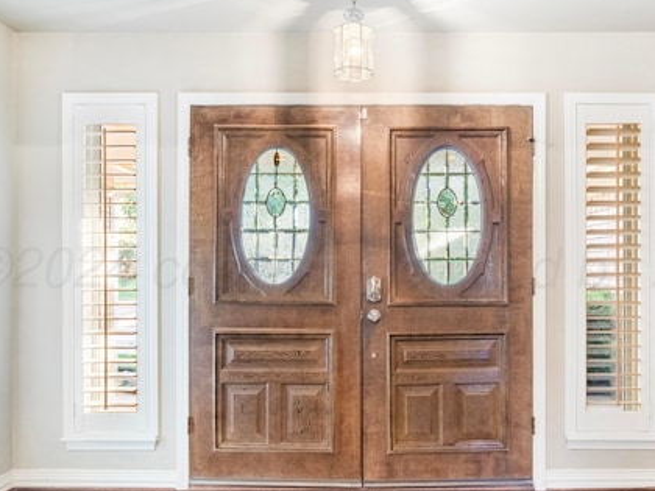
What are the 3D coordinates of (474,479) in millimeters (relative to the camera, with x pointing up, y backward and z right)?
(-1308, -2857, 824)

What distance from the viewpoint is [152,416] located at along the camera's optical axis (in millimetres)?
3034

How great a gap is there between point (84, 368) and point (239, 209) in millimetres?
1259

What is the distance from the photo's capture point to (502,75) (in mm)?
3009

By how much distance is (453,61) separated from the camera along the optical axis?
3.03m

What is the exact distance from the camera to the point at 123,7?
9.45 feet

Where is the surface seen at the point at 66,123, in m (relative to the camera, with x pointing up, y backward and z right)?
(0.68, -3.18, -1.47)

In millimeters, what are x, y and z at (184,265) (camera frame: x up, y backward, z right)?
(-119, -3077, -799)

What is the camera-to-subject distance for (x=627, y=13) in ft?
9.02

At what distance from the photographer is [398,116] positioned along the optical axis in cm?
301

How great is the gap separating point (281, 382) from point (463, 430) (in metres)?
1.06

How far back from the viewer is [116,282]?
3100 millimetres

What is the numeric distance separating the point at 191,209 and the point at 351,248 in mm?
930

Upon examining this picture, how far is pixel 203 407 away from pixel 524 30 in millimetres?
2788

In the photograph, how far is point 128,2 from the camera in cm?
283

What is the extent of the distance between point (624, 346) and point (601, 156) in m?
1.09

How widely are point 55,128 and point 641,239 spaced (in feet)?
11.1

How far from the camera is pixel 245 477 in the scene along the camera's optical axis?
2962 millimetres
